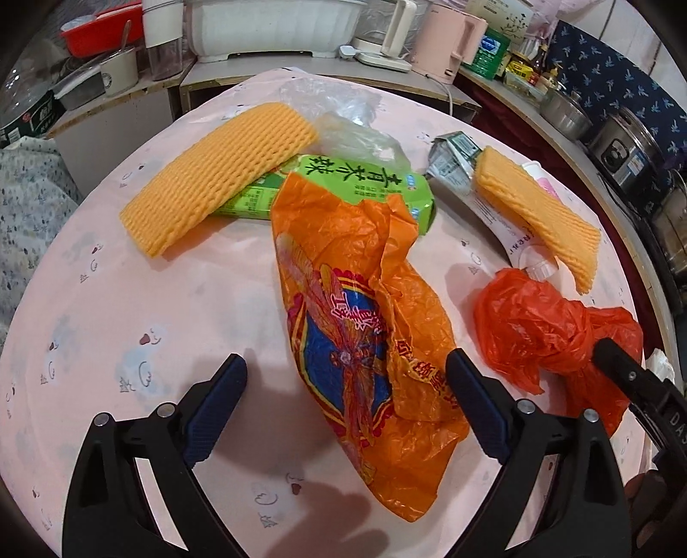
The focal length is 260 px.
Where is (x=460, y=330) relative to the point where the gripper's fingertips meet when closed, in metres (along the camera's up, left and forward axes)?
(0.004, -0.068, 0.012)

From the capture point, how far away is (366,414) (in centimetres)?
9.2

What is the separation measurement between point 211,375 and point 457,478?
0.444 ft

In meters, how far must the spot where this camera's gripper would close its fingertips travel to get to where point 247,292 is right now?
0.06

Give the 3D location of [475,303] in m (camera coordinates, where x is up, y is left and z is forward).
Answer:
(-0.016, -0.083, 0.154)

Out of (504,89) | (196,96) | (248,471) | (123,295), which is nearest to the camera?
(248,471)

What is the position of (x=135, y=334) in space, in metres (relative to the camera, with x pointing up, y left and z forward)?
(-0.030, 0.112, 0.107)

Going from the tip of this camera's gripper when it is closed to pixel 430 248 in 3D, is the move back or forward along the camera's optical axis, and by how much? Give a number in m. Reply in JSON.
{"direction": "forward", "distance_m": 0.039}

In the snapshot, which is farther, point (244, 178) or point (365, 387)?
point (244, 178)

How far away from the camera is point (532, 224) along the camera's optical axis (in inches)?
5.42

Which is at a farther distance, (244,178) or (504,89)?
(504,89)

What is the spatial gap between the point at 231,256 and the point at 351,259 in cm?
7.8

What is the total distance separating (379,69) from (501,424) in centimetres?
68.3

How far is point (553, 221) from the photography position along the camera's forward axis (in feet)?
0.47

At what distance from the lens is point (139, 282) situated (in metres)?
0.12

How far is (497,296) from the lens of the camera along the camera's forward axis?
12.3 centimetres

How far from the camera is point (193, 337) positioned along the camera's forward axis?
0.377 feet

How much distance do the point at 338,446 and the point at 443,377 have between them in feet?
0.19

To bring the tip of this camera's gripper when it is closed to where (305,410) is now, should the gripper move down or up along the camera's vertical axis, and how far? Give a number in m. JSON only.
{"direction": "down", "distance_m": 0.026}

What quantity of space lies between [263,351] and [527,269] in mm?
194

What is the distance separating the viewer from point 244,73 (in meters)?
0.35

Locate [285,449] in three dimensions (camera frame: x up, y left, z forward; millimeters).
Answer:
(-77, 26, 99)

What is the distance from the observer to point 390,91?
0.45 meters

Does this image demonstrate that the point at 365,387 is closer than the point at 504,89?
Yes

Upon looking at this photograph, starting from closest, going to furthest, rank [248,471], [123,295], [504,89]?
[248,471]
[123,295]
[504,89]

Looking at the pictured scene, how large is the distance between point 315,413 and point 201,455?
5.8 centimetres

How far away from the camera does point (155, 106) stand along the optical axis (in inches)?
13.04
